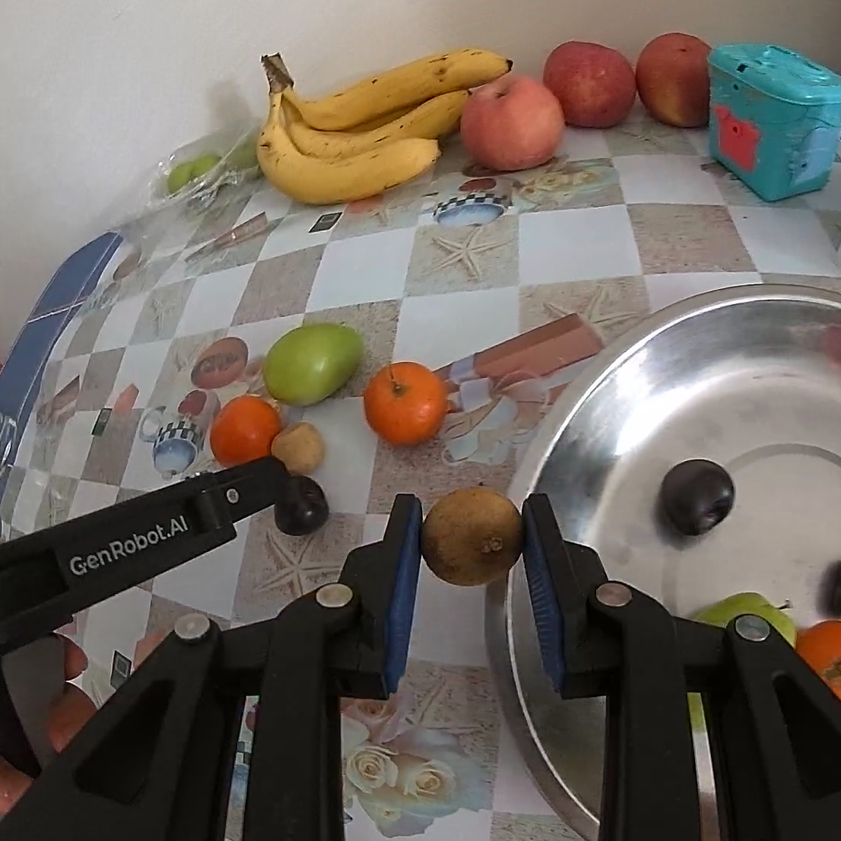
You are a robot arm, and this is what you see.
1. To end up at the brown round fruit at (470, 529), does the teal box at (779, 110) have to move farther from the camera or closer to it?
closer
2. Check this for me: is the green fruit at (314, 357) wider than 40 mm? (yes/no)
yes
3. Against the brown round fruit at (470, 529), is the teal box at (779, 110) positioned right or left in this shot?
right
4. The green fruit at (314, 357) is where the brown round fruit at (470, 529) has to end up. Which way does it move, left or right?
left
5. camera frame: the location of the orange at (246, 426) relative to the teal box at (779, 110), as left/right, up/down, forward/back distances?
279 mm to the left, 172 mm down, 26 mm forward
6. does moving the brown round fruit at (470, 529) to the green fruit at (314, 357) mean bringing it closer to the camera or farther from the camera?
farther
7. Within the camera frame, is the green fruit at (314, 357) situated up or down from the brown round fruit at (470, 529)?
up
